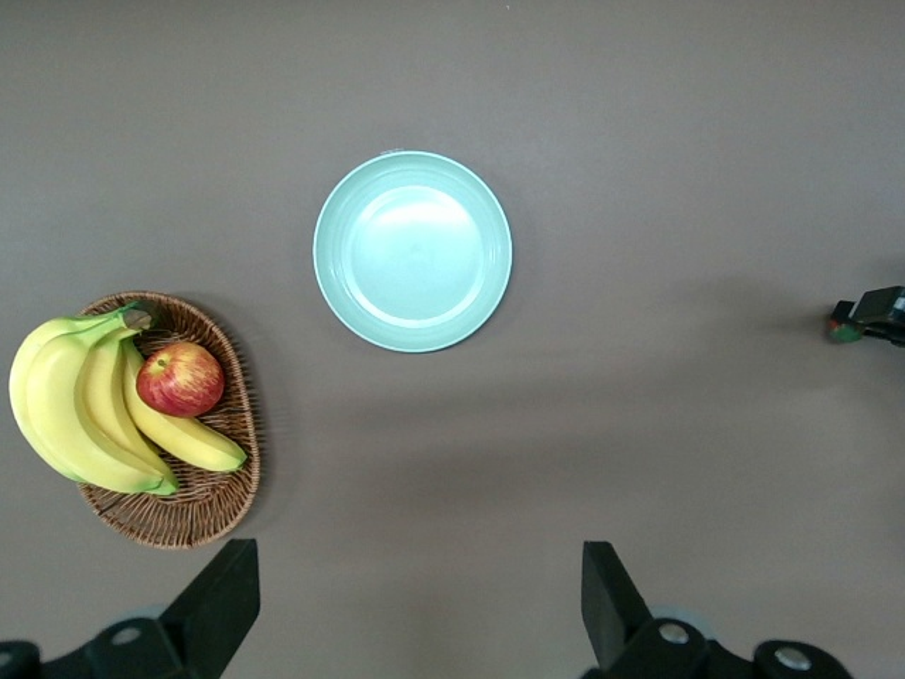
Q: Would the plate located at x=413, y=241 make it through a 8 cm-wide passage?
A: nope
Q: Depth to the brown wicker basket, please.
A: 60.2 cm
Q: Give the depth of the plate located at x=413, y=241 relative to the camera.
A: 56.1 cm
